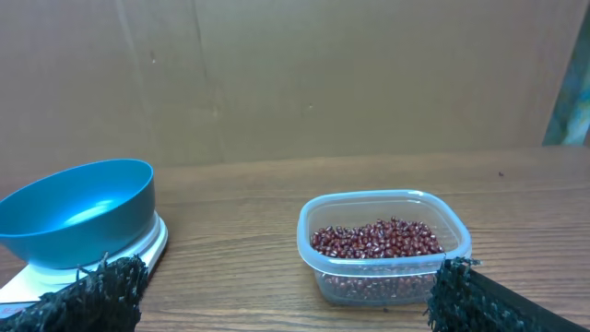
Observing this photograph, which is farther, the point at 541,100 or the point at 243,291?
the point at 541,100

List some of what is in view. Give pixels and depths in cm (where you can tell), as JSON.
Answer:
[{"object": "brown cardboard wall", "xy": [295, 74], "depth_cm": 56.5}, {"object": "clear plastic tub", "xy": [383, 243]}, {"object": "white scale", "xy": [148, 248], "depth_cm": 36.7}, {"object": "empty blue bowl", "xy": [78, 212], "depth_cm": 40.7}]

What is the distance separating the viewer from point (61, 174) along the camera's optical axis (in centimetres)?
39.8

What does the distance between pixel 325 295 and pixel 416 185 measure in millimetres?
286

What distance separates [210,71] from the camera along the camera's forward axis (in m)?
0.570

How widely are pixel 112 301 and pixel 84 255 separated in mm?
293

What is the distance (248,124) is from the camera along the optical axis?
613mm

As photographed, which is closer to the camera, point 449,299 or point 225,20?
point 449,299

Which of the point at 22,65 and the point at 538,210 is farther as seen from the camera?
the point at 22,65

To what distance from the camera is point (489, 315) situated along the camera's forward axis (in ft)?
0.231

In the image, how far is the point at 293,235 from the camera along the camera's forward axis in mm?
407

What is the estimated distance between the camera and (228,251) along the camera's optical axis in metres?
0.388

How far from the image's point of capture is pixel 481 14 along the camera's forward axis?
508 millimetres

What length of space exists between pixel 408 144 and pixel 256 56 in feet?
1.150

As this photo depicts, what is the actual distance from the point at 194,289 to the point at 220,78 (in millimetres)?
389

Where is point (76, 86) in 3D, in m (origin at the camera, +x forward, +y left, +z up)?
(0.593, 0.431, 0.156)

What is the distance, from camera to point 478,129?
1.961 ft

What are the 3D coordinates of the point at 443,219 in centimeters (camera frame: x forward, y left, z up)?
(31.1, -15.8, -5.8)
